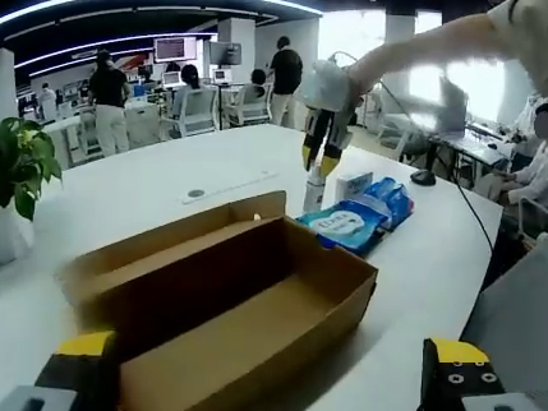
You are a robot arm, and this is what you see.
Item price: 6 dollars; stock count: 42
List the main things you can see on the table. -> Cardboard box, blue packet, small white box, white bottle-like item, black mouse, potted plant
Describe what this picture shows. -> An open cardboard box sits on a white table beside a blue packet and a few small items, with a gripper reaching in and people in an office behind.
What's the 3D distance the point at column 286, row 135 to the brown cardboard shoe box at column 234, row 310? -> 924 mm.
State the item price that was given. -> 6 dollars
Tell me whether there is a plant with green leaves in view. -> Yes, there is a leafy green plant at the left.
